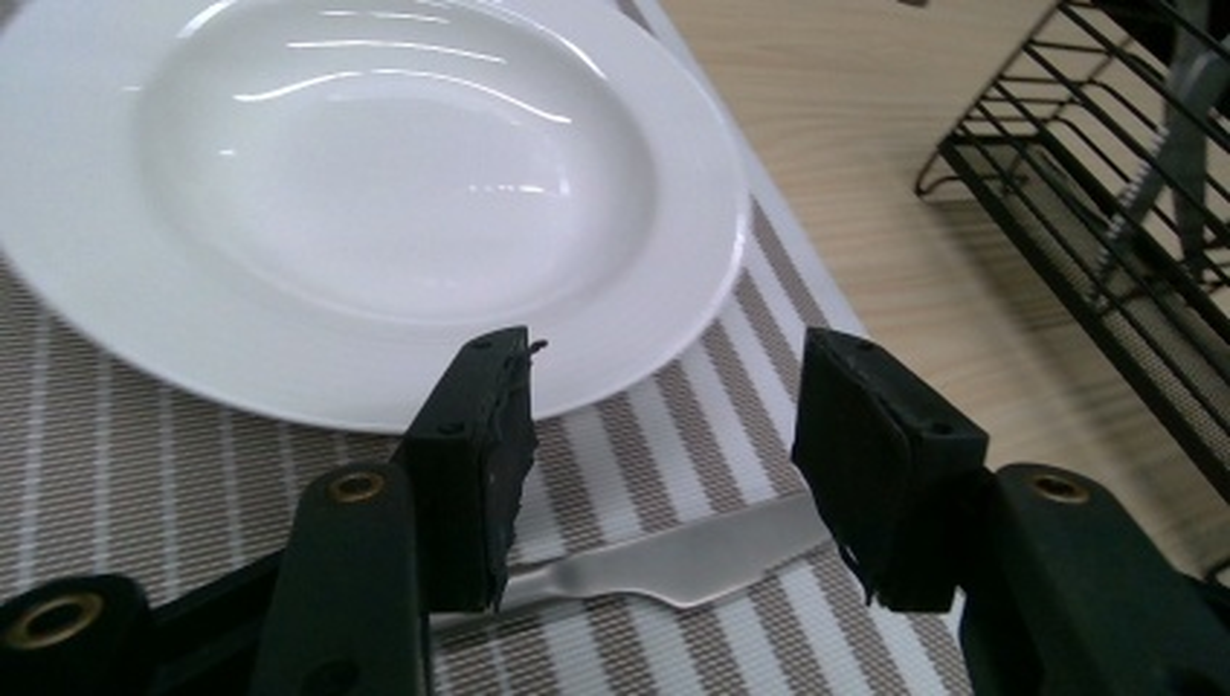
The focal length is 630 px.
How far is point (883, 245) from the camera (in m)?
0.274
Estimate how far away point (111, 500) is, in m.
0.142
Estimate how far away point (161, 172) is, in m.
0.169
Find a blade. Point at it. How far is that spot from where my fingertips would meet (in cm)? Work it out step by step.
Where the fingertips would meet: pixel (672, 384), depth ≈ 11.2 cm
Blade: pixel (683, 558), depth ≈ 17.0 cm
Ahead = object depth - fingertip depth = 17.0 - 11.2 = 5.8 cm
Right of the fingertips ≈ 0.9 cm
Down from the fingertips ≈ 5.1 cm
Straight-line distance = √(ahead² + right² + down²) = √(5.8² + 0.9² + 5.1²) = 7.8 cm
